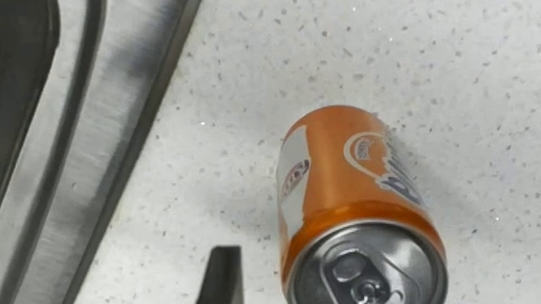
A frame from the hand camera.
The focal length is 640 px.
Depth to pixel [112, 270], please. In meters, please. 0.327 m
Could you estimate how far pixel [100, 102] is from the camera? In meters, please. 0.288 m
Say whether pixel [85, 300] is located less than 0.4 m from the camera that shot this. Yes
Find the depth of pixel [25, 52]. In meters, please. 0.409 m
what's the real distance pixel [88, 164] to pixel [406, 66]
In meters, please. 0.152 m
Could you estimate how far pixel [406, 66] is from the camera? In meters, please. 0.282 m
